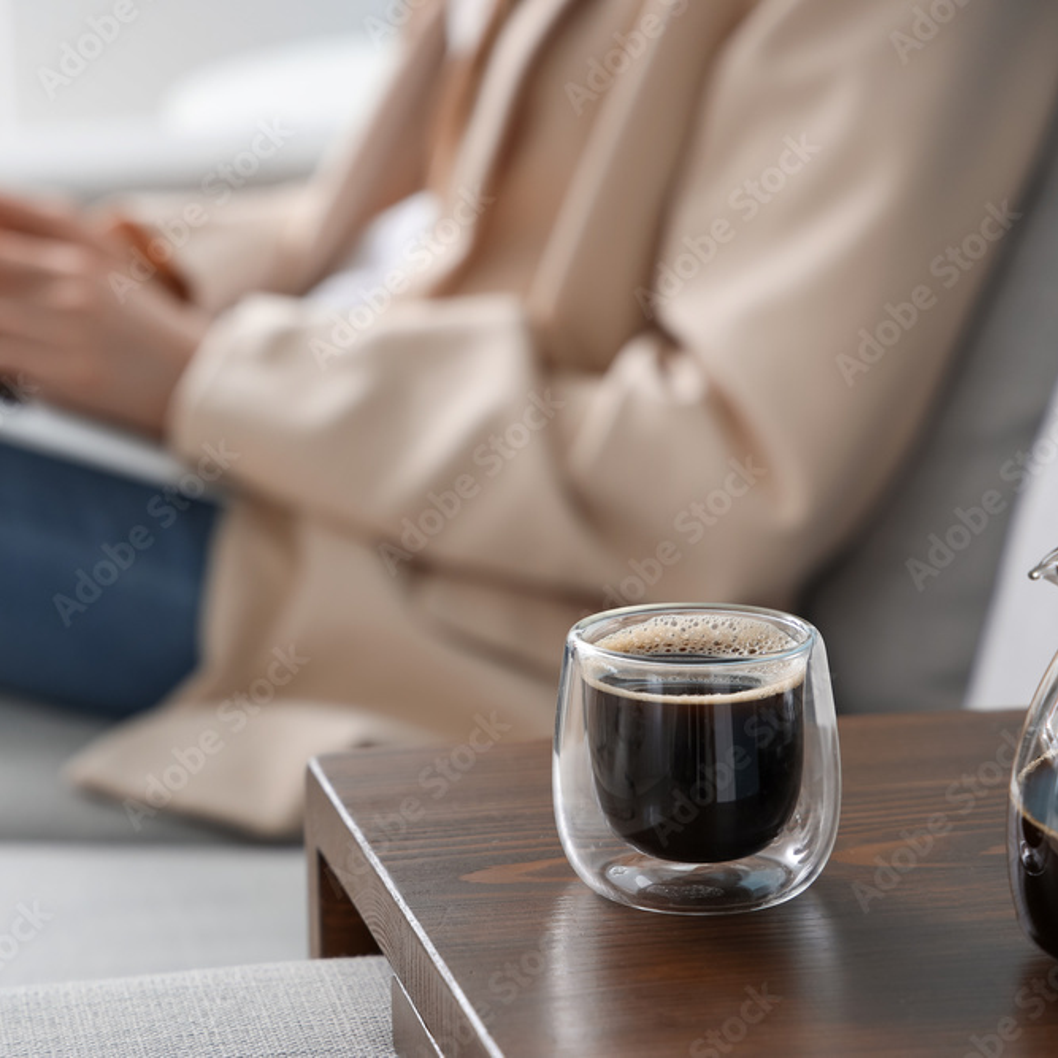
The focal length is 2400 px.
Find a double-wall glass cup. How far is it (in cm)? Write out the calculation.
Pixel: (695, 755)
Opposite edges: (679, 606), (714, 911)
Apparent size = √((714 − 679)² + (911 − 606)²) = 307 px
Physical size ≈ 9.0 cm
Depth = focal length × physical size ÷ apparent size = 2400 × 9.0 ÷ 307 = 70.4 cm
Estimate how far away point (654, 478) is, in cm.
103.6
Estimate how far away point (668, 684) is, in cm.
69.8
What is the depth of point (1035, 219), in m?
0.990
